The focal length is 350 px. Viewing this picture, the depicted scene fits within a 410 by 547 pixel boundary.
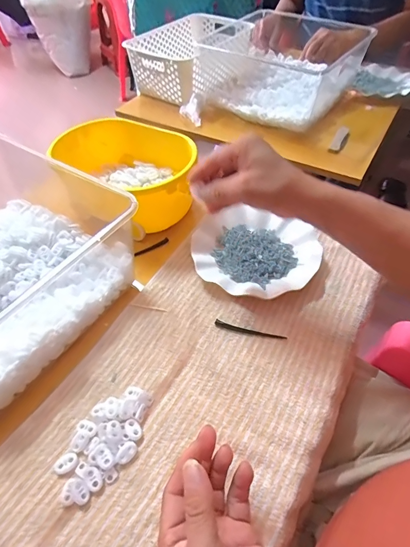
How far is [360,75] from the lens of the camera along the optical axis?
36.75 inches

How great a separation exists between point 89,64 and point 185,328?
2593 mm

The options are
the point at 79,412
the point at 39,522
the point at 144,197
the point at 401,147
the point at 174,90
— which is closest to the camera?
the point at 39,522

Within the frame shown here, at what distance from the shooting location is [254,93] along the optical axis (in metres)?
0.86

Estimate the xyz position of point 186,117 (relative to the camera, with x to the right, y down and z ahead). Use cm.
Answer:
(-4.2, -35.1, 78.1)

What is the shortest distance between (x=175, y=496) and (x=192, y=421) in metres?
0.10

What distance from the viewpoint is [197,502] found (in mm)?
242

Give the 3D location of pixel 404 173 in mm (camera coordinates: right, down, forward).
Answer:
(888, -443, 1542)

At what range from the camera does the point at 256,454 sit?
35.0 centimetres

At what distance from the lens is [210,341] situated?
43.4 centimetres

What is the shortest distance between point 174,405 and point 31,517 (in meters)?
0.16

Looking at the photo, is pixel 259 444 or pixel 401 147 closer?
pixel 259 444

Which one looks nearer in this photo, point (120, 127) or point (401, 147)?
point (120, 127)

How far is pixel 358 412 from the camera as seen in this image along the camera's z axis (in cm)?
40.9

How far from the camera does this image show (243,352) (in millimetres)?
422

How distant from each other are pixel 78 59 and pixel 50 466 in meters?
2.65

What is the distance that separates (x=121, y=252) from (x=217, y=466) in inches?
11.10

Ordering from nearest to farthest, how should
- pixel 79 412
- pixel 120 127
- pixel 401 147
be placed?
1. pixel 79 412
2. pixel 120 127
3. pixel 401 147

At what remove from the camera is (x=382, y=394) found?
1.380 ft

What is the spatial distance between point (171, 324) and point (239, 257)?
0.14 meters

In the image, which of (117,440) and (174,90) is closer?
(117,440)

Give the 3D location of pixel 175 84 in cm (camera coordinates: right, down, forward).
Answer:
(-6.8, -44.0, 80.7)

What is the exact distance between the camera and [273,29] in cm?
105.5
